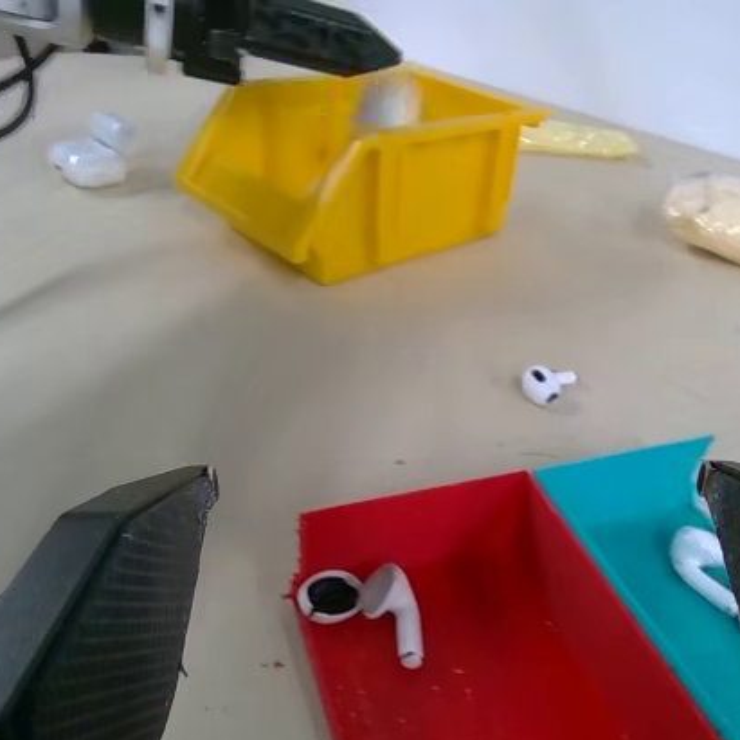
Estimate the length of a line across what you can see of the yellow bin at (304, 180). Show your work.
Real size ~ 19.8 cm
Endpoints: (185, 190), (513, 164)
Apparent size = sqrt((513 - 185)**2 + (190 - 164)**2) = 329 px
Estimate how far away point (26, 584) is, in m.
0.066
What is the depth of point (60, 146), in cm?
45.8
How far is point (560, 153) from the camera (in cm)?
63.8
